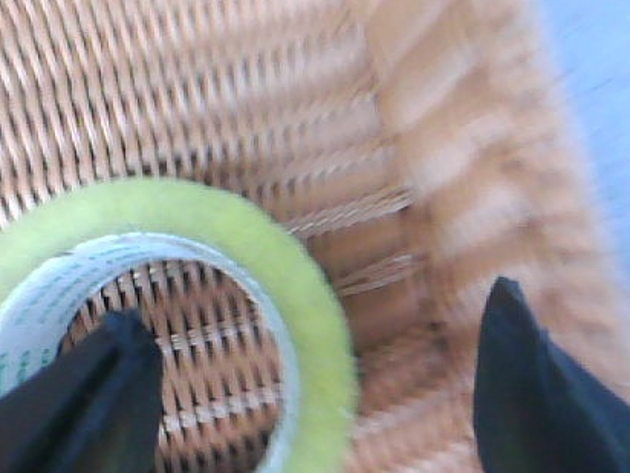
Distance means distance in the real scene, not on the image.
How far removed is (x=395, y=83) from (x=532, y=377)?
0.510ft

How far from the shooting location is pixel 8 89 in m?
0.252

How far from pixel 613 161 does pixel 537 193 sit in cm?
8.6

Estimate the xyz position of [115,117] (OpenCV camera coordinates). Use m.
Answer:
(-0.067, -0.040, 0.251)

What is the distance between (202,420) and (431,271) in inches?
3.48

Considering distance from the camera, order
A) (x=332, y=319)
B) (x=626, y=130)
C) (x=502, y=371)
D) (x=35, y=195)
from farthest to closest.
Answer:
(x=626, y=130)
(x=35, y=195)
(x=332, y=319)
(x=502, y=371)

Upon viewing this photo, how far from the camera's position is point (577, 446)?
0.085 m

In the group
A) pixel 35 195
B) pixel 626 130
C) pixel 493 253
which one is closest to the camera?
pixel 493 253

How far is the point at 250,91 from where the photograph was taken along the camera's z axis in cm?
25.9

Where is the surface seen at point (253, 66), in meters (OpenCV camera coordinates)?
(-0.022, -0.059, 0.260)

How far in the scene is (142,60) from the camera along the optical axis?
254mm

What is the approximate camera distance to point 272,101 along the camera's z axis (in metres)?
0.259

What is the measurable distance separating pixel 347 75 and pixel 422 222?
59 millimetres

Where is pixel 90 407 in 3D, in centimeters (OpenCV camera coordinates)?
(-2.7, 2.1, 9.4)

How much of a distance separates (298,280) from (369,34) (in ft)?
0.330

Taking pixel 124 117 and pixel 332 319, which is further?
pixel 124 117

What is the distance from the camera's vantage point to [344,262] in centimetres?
25.4

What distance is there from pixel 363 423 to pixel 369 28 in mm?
131

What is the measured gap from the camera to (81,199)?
18.8 centimetres

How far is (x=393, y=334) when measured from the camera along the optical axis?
0.830ft

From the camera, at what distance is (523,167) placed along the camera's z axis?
207mm

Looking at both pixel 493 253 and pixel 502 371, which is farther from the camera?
pixel 493 253

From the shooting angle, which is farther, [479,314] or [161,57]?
[161,57]
